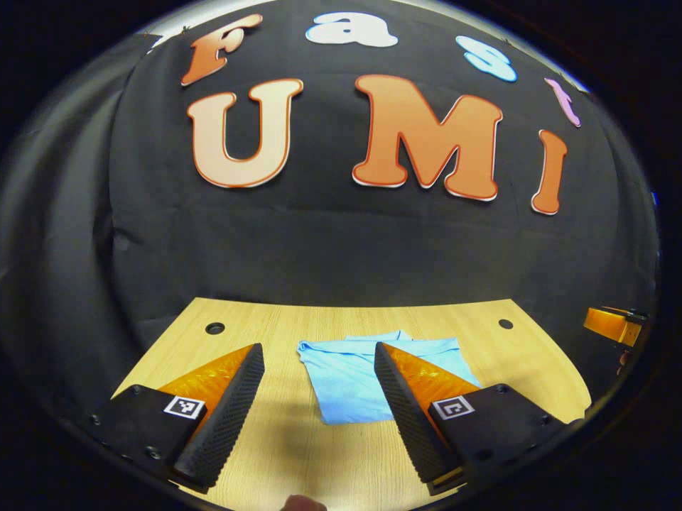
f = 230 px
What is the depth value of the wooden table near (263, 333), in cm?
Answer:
53.1 centimeters or so.
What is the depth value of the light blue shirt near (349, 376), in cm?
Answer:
40.2 centimeters or so.
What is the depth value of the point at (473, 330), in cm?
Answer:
54.2 centimeters or so.
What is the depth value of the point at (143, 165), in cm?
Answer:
41.3 centimeters or so.
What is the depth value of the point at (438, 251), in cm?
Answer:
57.6 centimeters or so.
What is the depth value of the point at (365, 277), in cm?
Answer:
61.6 centimeters or so.
